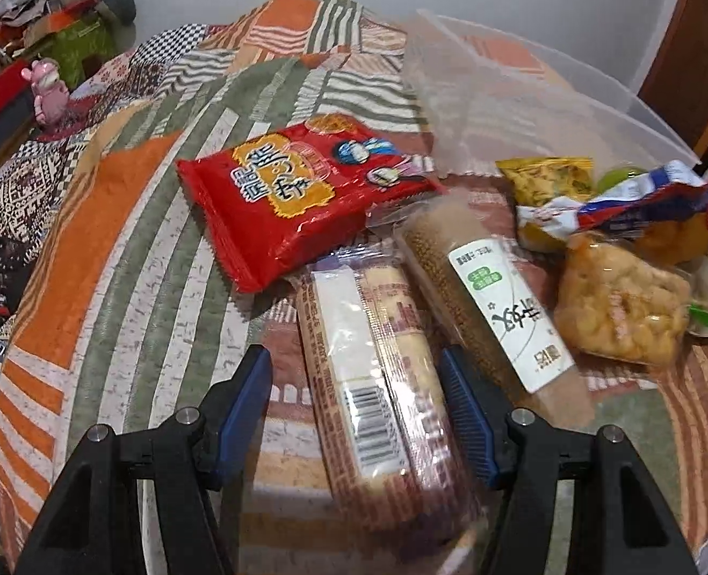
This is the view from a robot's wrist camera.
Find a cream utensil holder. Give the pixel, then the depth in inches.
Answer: There isn't a cream utensil holder in this view.
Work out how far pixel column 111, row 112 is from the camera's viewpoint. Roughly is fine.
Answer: Pixel column 111, row 112 sits about 20 inches away.
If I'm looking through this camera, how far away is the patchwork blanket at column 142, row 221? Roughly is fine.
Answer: 5 inches, roughly.
